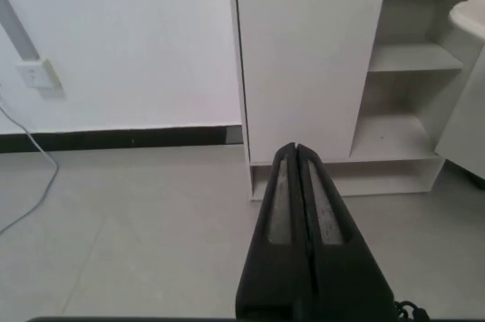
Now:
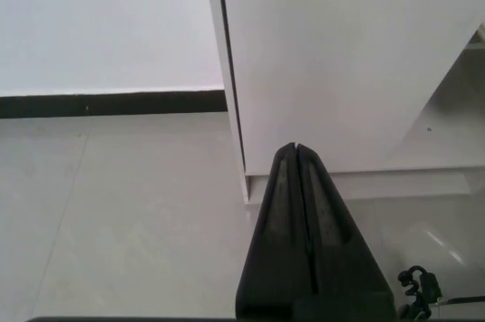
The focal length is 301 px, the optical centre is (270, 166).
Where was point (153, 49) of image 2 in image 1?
[188, 94]
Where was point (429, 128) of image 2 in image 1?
[382, 136]
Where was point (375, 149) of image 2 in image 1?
[339, 141]
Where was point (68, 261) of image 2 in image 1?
[113, 240]
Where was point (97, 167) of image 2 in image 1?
[138, 179]
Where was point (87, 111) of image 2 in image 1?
[133, 143]
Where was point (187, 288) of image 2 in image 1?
[205, 257]
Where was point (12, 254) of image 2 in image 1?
[71, 235]
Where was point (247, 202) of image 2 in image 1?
[252, 197]
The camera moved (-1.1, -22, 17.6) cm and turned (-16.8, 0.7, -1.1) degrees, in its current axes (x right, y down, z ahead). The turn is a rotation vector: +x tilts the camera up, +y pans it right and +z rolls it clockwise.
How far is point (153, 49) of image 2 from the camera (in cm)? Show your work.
In image 1: (188, 94)
Lens distortion: small
Without the rotation = (188, 94) rotated by (16.8, -0.7, 1.1) degrees = (176, -12)
Parallax in y = -12 − 49 = -61 px
Pixels from centre = -12 − 166 = -178 px
Depth = (focal length × move down − pixels from centre × move ahead) / parallax = (301 × (-22) − (-178) × 17.6) / (-61) = (-6622 − (-3132.8)) / (-61) = -3489.2 / (-61) = 57.2 cm
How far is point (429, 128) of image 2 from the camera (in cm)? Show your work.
In image 1: (382, 136)
Lens distortion: small
Without the rotation = (382, 136) rotated by (16.8, -0.7, 1.1) degrees = (388, 44)
Parallax in y = 44 − 128 = -84 px
Pixels from centre = 44 − 166 = -122 px
Depth = (focal length × move down − pixels from centre × move ahead) / parallax = (301 × (-22) − (-122) × 17.6) / (-84) = (-6622 − (-2147.2)) / (-84) = -4474.8 / (-84) = 53.3 cm
